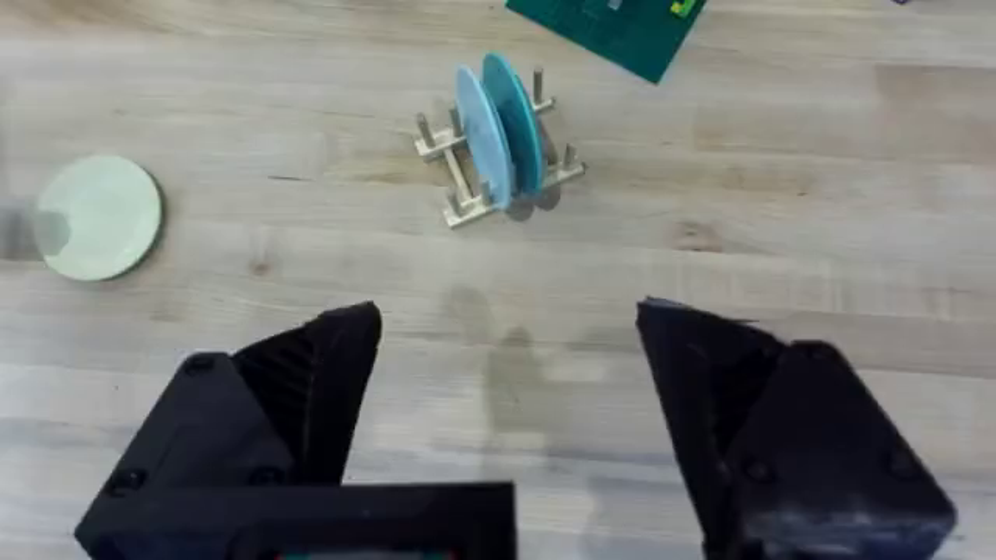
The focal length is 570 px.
Query: Is the width of the cream plate at [98, 217] above 0.078 m? Yes or no?
Result: Yes
Query: Camera-to-cream plate at [98, 217] range? In meters, please. Answer in a sentence.
Result: The cream plate at [98, 217] sits about 0.511 m away.
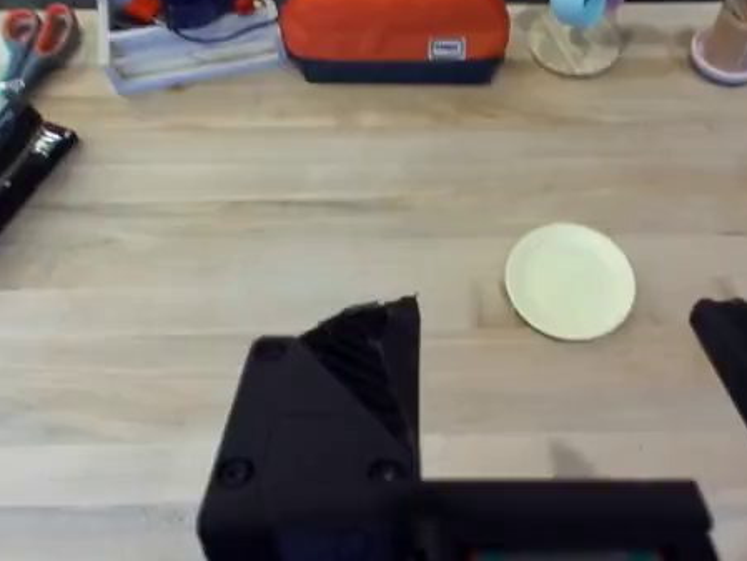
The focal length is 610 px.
Query: Is the width of the pale cream-yellow plate at [573, 282] above 0.2 m? Yes or no?
Result: No
Query: Camera-to-pale cream-yellow plate at [573, 282] range? In meters, please. Answer in a sentence.
Result: The pale cream-yellow plate at [573, 282] sits about 0.543 m away.
